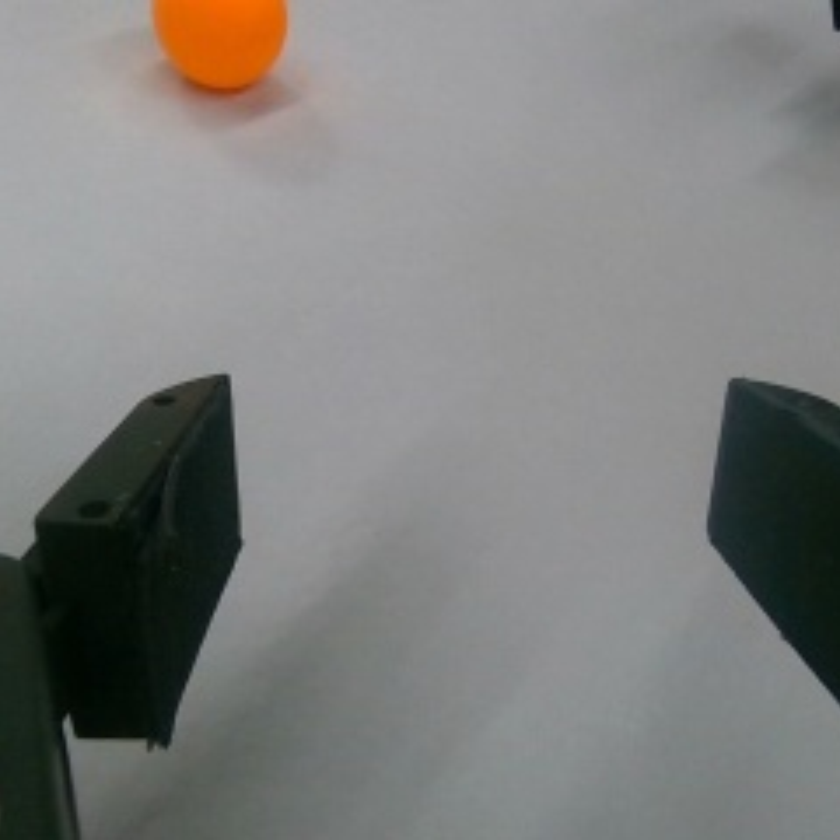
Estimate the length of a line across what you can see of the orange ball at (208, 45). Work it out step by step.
Physical size: about 3.5 cm
Endpoints: (162, 45), (281, 45)
Size in pixels = 281 - 162 = 119 px
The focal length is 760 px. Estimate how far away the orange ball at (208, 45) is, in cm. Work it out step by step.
Depth = focal length * physical size / size in pixels = 760 * 3.5 / 119 = 22.4 cm
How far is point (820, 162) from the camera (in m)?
0.295
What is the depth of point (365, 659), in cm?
14.7
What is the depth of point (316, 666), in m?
0.144
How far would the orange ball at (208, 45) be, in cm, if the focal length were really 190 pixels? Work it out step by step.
Depth = focal length * physical size / size in pixels = 190 * 3.5 / 119 = 5.6 cm
